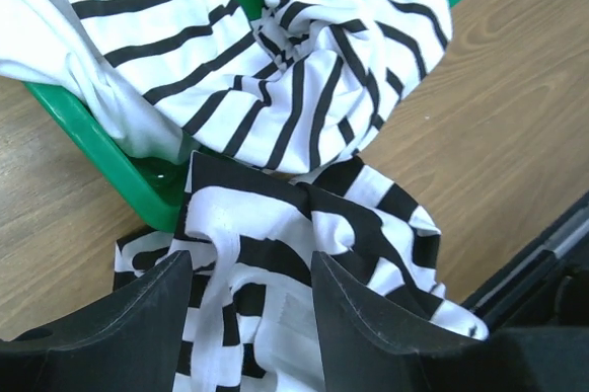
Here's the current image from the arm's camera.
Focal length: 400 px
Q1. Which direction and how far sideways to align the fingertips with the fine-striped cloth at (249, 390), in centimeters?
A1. Left by 0.3 cm

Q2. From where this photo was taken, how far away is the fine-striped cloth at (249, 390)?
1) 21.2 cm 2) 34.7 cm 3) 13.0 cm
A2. 1

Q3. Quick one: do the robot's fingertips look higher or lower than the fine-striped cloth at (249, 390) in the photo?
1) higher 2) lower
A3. 1

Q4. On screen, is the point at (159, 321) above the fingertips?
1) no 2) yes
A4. 1

